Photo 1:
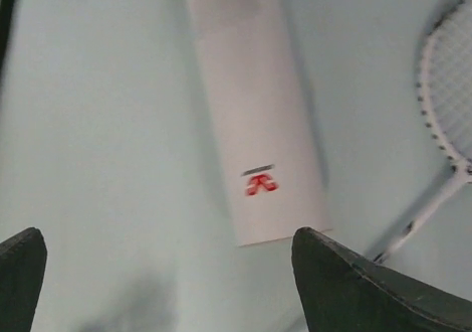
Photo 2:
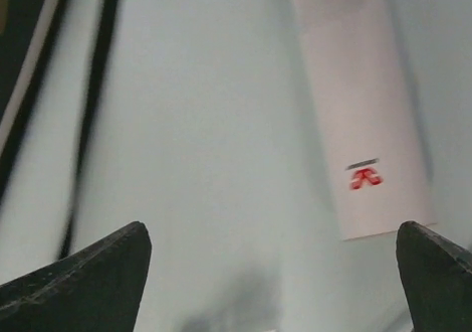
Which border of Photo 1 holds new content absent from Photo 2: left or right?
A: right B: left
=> A
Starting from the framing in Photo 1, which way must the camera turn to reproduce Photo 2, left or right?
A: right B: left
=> B
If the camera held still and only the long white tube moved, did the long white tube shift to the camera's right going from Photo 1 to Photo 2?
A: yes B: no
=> A
